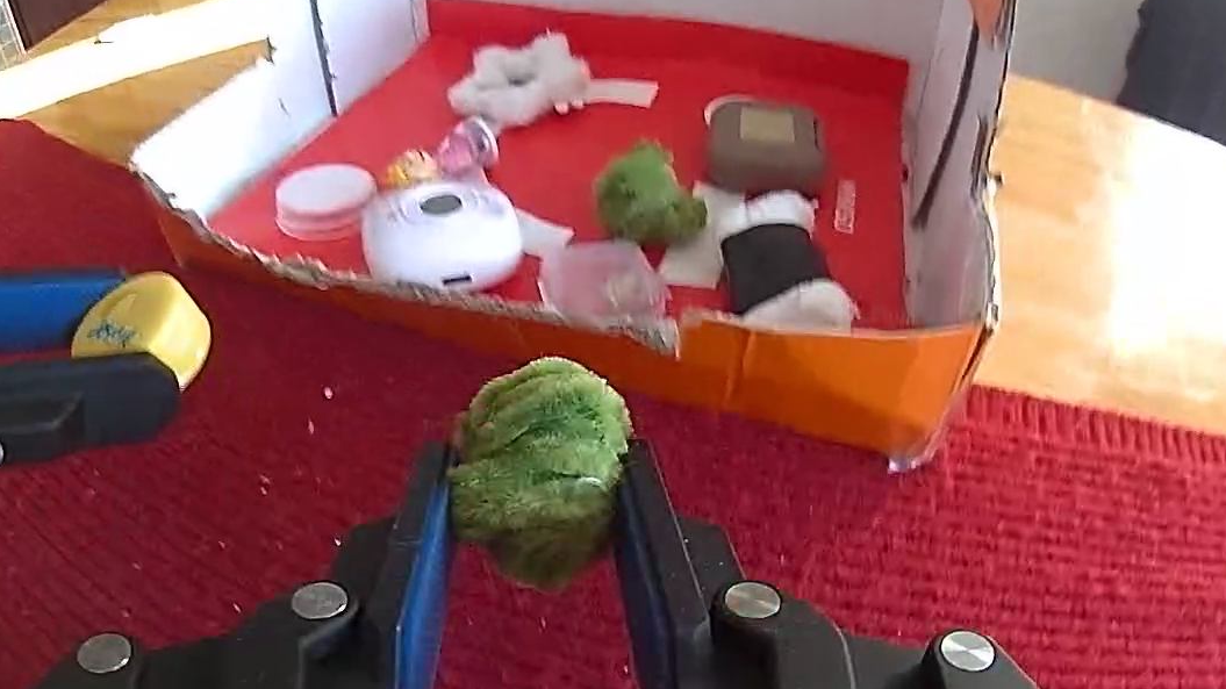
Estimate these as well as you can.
Q: Before the grasp: does the fuzzy green plush ball at pixel [542, 481] fit within a 0.01 metres grip aperture? Reply YES or NO.
A: NO.
Q: What is the longest dimension of the fuzzy green plush ball at pixel [542, 481]?
A: ~0.038 metres.
Q: Camera distance of the fuzzy green plush ball at pixel [542, 481]?
A: ~0.105 metres.
